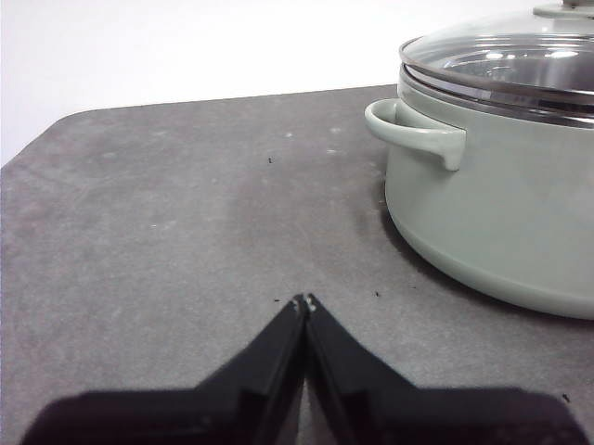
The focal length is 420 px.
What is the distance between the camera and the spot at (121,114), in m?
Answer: Roughly 0.708 m
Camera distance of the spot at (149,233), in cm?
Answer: Roughly 38.9 cm
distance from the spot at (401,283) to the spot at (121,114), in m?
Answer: Roughly 0.593 m
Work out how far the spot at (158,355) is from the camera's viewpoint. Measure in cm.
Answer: Roughly 26.8 cm
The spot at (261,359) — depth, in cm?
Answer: Roughly 8.9 cm
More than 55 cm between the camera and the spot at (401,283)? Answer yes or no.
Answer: No
